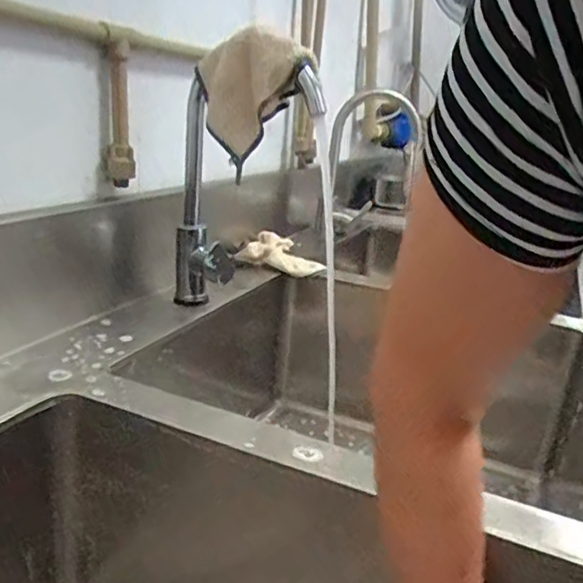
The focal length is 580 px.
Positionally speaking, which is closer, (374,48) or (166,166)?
(166,166)

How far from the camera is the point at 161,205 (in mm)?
895

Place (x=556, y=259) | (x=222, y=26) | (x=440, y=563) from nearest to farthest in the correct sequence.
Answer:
(x=556, y=259) < (x=440, y=563) < (x=222, y=26)

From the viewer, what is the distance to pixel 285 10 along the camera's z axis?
4.023 feet

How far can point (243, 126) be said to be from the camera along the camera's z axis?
73.1 centimetres

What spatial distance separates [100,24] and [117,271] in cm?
33.7

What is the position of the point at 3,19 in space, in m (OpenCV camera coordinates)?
(-0.251, -0.237, 0.507)

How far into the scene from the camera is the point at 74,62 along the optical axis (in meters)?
0.749

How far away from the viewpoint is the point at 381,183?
1903 millimetres

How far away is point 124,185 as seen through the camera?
80.2cm

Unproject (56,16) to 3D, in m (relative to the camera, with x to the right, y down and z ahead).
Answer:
(-0.253, -0.296, 0.624)

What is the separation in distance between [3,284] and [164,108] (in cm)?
36.0

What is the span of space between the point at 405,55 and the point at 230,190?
4.222 ft

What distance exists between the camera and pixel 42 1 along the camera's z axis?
1.866 feet

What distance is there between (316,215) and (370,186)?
0.500 meters

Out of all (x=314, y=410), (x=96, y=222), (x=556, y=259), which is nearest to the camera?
(x=556, y=259)

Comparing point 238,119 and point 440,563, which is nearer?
point 440,563

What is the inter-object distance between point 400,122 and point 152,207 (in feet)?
4.181

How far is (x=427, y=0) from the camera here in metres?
2.155

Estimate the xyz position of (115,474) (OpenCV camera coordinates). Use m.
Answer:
(-0.189, 0.196, 0.623)

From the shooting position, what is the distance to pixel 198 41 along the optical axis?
3.132 ft

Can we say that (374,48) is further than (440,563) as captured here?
Yes

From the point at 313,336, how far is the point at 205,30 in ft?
2.036
